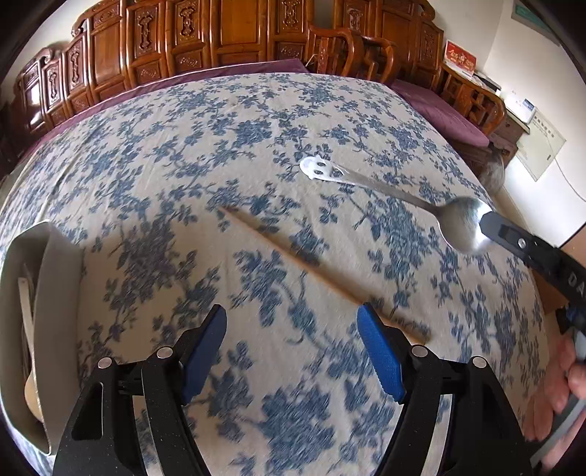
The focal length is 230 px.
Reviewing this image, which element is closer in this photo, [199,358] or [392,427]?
[199,358]

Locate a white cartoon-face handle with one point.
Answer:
[385, 190]

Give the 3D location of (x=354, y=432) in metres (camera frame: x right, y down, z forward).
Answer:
(0.042, 0.124, 0.111)

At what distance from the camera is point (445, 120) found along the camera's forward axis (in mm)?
594

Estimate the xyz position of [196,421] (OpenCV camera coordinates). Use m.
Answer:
(-0.064, 0.115, 0.107)

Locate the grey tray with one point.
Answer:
(55, 293)

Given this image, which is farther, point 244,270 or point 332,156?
point 332,156

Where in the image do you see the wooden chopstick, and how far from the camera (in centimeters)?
(327, 279), 16.7 centimeters

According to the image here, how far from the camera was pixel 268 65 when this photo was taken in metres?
0.724

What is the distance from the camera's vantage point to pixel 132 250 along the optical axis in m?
0.164

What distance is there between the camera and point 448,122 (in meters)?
0.595

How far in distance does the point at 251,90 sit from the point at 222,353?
1.359 feet

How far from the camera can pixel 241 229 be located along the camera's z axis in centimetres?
18.3

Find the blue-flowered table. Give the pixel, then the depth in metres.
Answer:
[256, 147], 0.240 metres

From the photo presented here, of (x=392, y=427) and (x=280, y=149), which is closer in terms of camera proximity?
(x=392, y=427)

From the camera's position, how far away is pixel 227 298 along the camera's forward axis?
15.4cm

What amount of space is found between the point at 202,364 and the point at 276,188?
169mm

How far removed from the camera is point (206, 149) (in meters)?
0.235

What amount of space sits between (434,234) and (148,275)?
0.884 ft

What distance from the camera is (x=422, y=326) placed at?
5.98 inches
